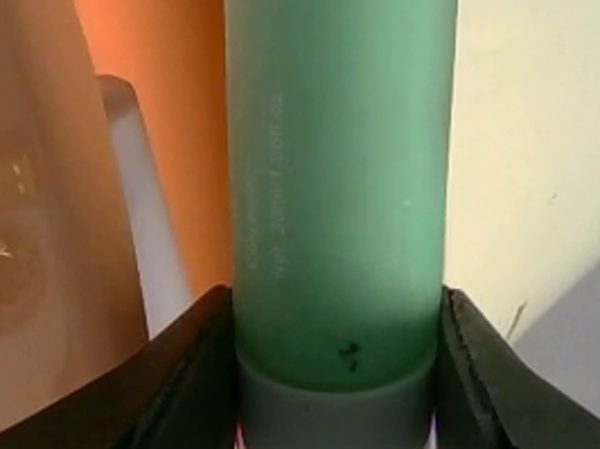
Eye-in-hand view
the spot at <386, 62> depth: 11 cm.
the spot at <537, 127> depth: 22 cm.
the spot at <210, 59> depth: 22 cm.
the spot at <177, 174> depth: 22 cm.
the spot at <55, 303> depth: 14 cm.
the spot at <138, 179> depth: 19 cm.
